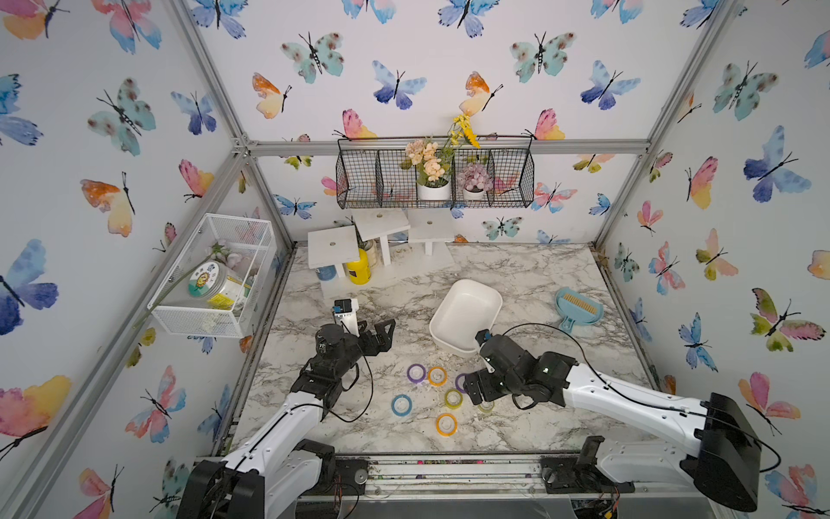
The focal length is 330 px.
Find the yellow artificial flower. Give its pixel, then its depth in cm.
(465, 129), 82.9 cm
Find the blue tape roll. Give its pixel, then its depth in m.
(394, 409), 0.850 m
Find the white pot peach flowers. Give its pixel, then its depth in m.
(431, 161), 0.820 m
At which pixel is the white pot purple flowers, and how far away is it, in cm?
(475, 179), 88.9 cm
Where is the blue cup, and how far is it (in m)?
(328, 273), 1.077 m
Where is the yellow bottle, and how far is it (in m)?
(359, 272), 1.040 m
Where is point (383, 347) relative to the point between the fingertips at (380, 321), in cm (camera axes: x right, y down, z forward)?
2.1, 4.7, -8.7
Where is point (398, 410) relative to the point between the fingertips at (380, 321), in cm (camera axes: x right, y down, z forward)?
4.8, 23.3, 0.7
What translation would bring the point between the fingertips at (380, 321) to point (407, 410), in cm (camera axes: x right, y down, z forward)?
6.9, 23.2, 0.5
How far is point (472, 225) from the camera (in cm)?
122.4
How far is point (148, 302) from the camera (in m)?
0.588
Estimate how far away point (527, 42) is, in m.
0.781
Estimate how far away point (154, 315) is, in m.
0.599
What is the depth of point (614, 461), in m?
0.611
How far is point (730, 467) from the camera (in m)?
0.392
